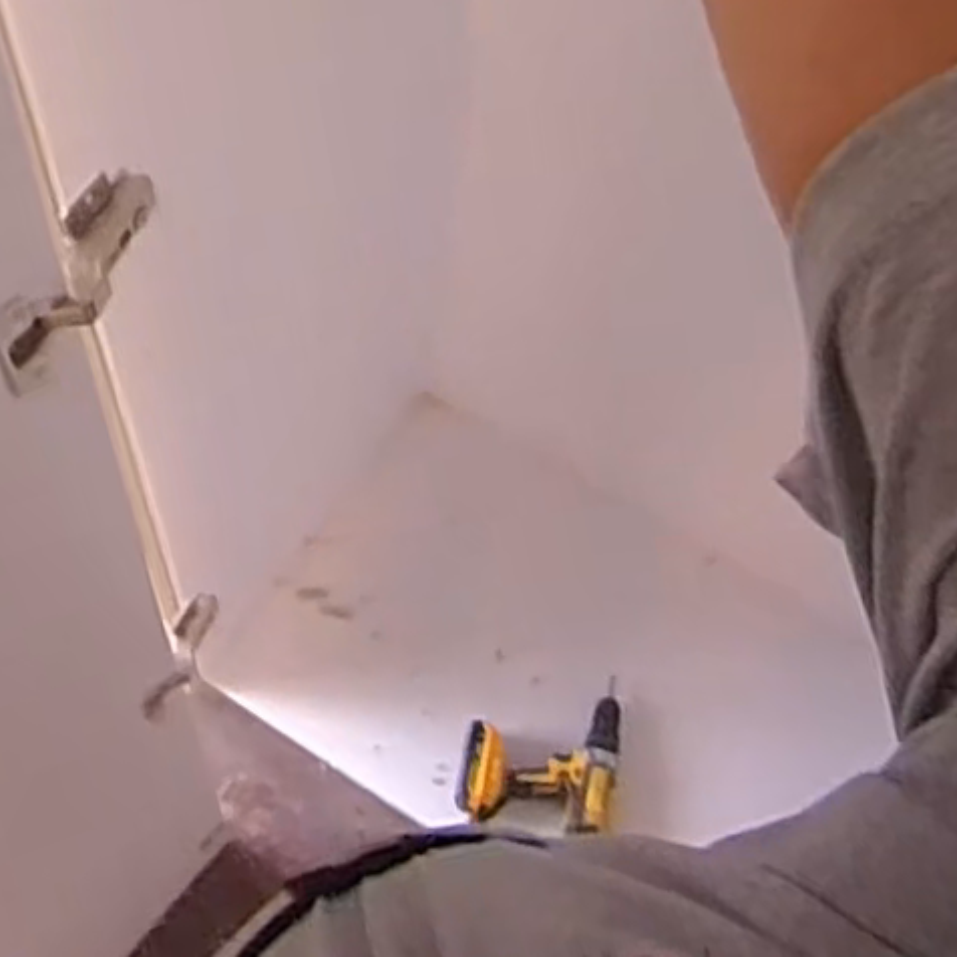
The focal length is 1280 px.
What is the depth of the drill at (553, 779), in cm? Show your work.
Edges: (462, 753), (620, 753)
Physical span ≈ 21.9 cm
Span in pixels = 620 − 462 = 158 px
Distance from the camera = focal length × physical span ÷ span in pixels = 1280 × 21.9 ÷ 158 = 177.4 cm
